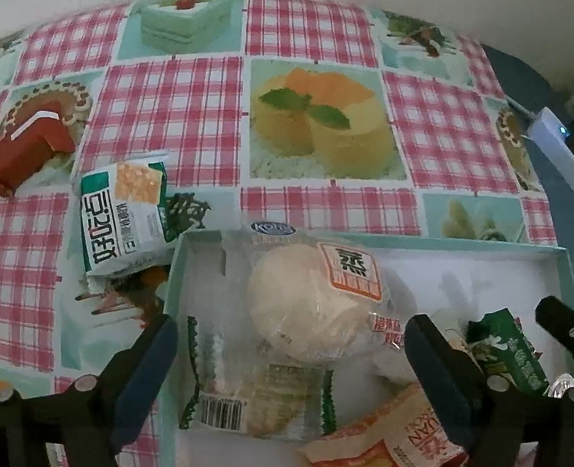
Question: Guess how far point (408, 246) is from the lens. Reply in plain English.
Answer: Point (408, 246) sits about 18.2 cm away.

Question: Point (251, 359) is how far from point (33, 335)? Reply in plain English.
Answer: Roughly 14.7 cm in a straight line.

Question: With point (33, 335) as zero, what's the depth of point (451, 7)? Reply in plain English.
Answer: Approximately 13.6 cm.

Question: Camera distance of point (30, 228)? Reply in plain English.
Answer: Its depth is about 17.3 cm.

Question: Please determine whether point (251, 359) is closer to the camera than point (25, 207).
Answer: yes

Question: Given 7 cm, is point (370, 364) nearer the camera than that?
Answer: no

Question: what is distance between point (408, 246) and point (30, 228)
Reply in plain English.
Answer: Best guess: 25.7 cm.

